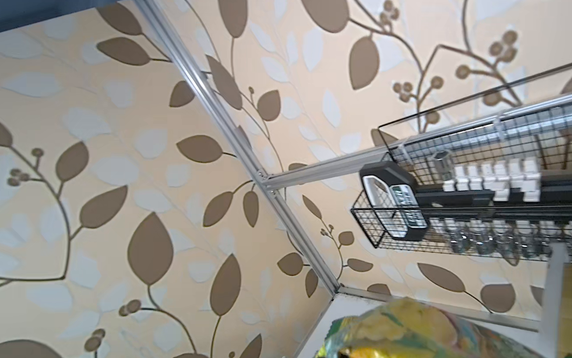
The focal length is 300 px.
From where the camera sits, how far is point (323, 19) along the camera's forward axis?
0.508 m

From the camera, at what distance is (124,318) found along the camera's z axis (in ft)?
2.333

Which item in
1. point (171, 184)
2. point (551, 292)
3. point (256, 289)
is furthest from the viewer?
point (256, 289)

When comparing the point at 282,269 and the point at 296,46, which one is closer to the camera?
the point at 296,46

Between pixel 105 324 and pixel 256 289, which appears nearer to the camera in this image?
pixel 105 324

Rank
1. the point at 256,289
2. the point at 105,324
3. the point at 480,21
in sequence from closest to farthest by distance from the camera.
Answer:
the point at 480,21 < the point at 105,324 < the point at 256,289

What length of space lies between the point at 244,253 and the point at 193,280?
15.0 centimetres

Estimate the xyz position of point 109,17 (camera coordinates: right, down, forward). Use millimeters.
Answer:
(-394, -342, 784)

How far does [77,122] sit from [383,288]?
2.778 feet

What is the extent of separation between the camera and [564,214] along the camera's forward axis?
0.245 meters

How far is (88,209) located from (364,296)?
745 millimetres

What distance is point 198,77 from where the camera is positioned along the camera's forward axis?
2.790 feet

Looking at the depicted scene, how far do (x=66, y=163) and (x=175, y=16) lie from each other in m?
0.399

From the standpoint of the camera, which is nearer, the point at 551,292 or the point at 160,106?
the point at 551,292

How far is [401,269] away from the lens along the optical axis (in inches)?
28.62

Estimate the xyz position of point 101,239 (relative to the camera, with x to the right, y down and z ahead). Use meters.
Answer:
(-0.395, 0.127, 0.715)

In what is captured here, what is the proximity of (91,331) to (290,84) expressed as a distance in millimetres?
646

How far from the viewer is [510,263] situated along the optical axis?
0.494 metres

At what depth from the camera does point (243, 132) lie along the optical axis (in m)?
0.879

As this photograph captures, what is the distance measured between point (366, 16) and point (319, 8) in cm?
8.6

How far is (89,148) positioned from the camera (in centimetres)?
72.7

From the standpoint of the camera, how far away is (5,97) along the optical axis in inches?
26.34

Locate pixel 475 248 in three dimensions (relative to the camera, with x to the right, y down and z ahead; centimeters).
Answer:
(24.0, 8.2, 33.7)
